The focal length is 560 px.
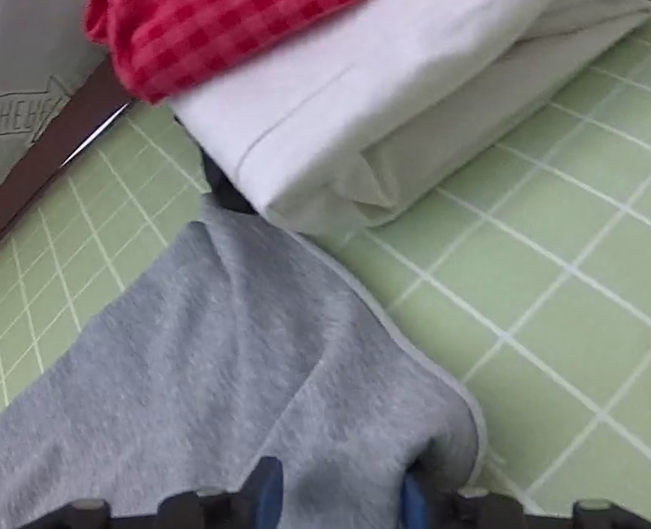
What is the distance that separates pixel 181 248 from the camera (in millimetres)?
291

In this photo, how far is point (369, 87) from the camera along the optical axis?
0.663 ft

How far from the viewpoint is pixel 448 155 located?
0.813 ft

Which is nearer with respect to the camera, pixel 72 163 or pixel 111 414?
pixel 111 414

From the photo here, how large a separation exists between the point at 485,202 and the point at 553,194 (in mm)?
30

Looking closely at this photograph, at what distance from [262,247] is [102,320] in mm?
107

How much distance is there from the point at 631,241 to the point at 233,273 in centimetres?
16.7

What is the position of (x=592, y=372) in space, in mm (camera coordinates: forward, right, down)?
(175, 92, 35)

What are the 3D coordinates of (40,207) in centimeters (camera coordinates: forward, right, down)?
(47.0, -26.2, -5.8)

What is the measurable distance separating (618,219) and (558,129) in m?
0.063

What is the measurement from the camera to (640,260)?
0.621 ft

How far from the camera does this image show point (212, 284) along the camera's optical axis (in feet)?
0.870

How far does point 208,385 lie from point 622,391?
0.530ft

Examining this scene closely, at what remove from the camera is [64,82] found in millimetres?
432

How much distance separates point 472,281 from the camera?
0.719 feet

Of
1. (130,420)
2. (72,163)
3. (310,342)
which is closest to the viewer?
(310,342)

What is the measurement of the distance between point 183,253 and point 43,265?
0.600ft

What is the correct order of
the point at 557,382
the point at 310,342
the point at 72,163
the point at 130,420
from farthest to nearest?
the point at 72,163 > the point at 130,420 > the point at 310,342 > the point at 557,382

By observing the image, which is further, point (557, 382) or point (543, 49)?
point (543, 49)

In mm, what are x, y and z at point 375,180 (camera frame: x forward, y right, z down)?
(234, 21, -36)

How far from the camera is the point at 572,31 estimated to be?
25.1 cm

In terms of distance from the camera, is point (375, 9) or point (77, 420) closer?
point (375, 9)

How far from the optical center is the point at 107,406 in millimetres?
258
